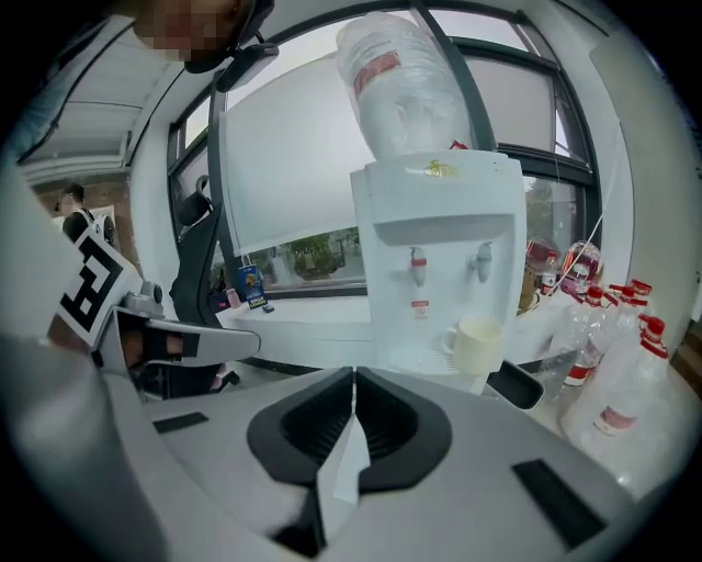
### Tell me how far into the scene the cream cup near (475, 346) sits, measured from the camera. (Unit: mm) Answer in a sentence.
In this image, the depth of the cream cup near (475, 346) is roughly 237 mm.

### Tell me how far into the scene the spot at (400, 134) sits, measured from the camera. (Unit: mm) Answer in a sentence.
In this image, the depth of the spot at (400, 134) is roughly 252 mm.

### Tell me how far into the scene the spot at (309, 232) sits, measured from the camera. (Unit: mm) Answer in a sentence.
In this image, the depth of the spot at (309, 232) is roughly 964 mm.

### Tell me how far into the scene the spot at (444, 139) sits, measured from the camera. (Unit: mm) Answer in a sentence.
In this image, the depth of the spot at (444, 139) is roughly 224 mm.

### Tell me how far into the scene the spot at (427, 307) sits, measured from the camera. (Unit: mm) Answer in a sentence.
In this image, the depth of the spot at (427, 307) is roughly 320 mm.

